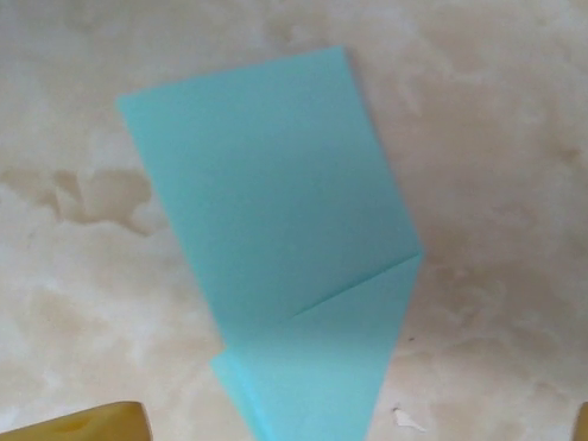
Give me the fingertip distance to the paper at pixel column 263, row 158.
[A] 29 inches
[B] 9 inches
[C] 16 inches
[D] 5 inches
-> D
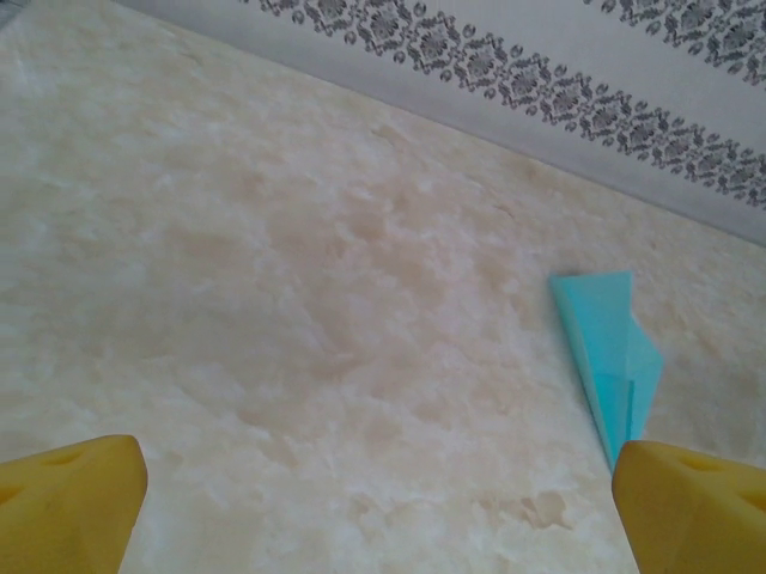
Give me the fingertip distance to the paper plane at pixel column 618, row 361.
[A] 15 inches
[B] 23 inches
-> A
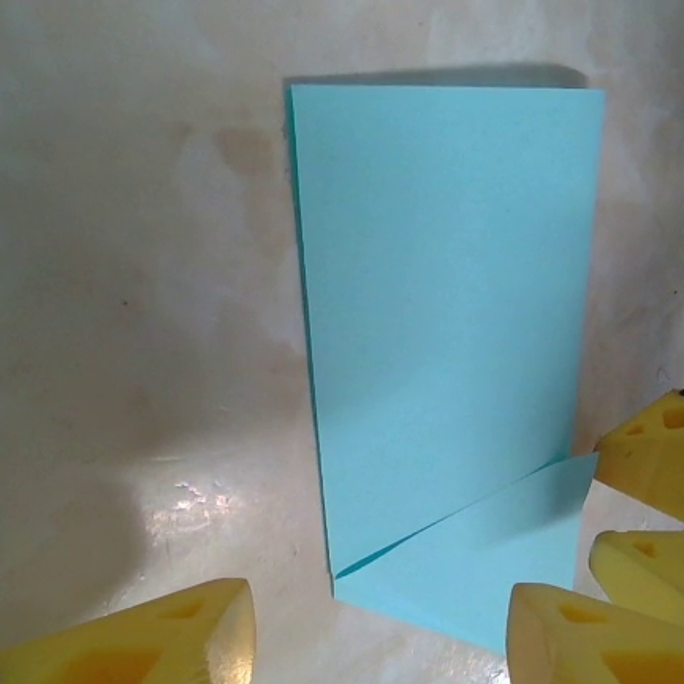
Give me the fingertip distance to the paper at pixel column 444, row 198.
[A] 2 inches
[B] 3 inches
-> B
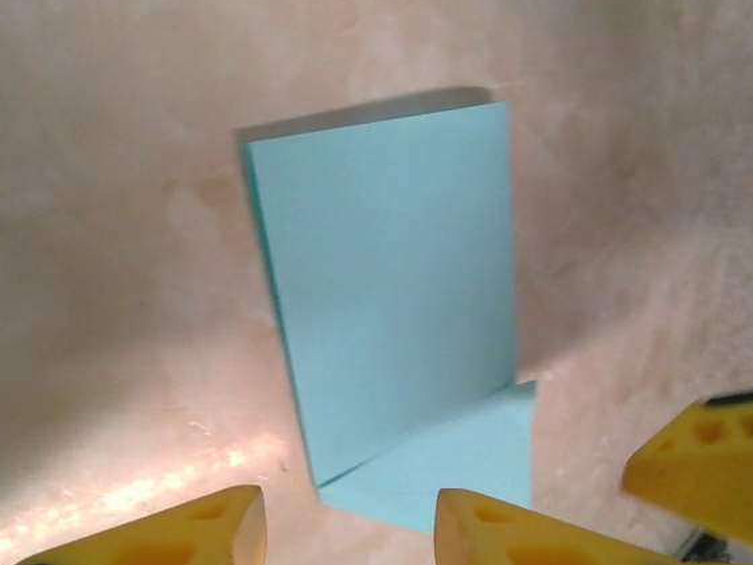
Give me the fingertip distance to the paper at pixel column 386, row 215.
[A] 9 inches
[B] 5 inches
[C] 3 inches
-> C
